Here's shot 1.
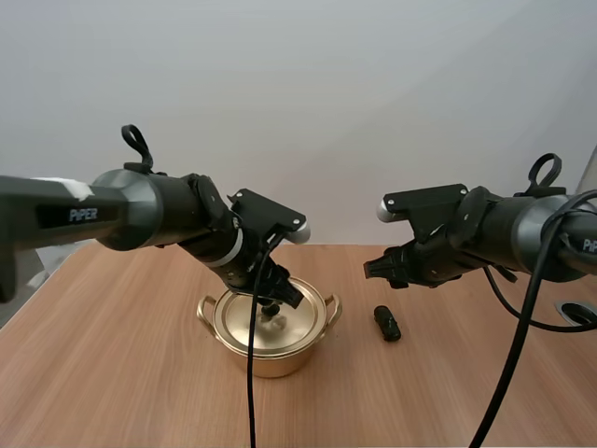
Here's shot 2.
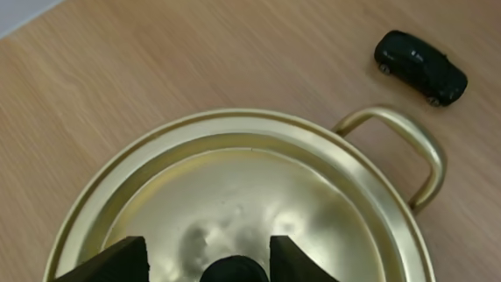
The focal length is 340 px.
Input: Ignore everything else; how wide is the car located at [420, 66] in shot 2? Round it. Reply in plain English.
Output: A gripper closing on the car located at [420, 66] in shot 2 needs an opening of about 3 cm.
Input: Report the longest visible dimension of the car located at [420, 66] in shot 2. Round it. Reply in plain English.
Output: The estimated length of the car located at [420, 66] in shot 2 is 7 cm.
